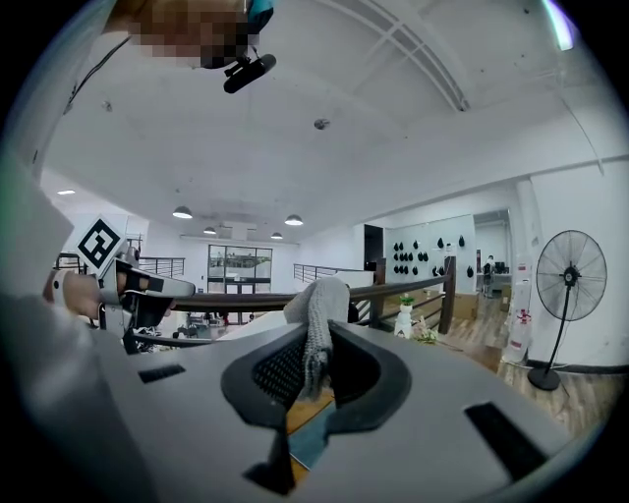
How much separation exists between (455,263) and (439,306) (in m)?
0.634

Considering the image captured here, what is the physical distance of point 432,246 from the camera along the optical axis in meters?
3.567

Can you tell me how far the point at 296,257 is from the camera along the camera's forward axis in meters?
6.652

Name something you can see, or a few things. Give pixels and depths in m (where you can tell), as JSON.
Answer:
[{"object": "notebook", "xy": [309, 443]}, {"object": "standing fan", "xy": [564, 285]}, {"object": "cloth", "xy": [317, 312], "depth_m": 0.105}]

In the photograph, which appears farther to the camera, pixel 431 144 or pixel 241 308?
pixel 431 144

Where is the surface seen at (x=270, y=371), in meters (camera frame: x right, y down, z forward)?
(-0.023, 0.060, 0.060)

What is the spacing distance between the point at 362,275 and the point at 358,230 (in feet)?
5.483

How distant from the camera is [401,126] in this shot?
214.9 centimetres

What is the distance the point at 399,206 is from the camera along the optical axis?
8.137 ft

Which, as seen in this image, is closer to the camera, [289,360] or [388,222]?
[289,360]

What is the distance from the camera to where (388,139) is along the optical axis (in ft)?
8.228

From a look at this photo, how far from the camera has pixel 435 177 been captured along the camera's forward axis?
1.841 m

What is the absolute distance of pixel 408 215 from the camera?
393.0 centimetres

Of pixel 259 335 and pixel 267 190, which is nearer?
pixel 259 335

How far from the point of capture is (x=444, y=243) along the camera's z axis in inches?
128.65

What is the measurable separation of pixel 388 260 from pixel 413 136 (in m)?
3.785

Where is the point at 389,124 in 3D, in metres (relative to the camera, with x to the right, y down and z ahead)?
(1.344, -2.363, 2.140)

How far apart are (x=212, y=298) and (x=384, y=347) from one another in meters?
0.662
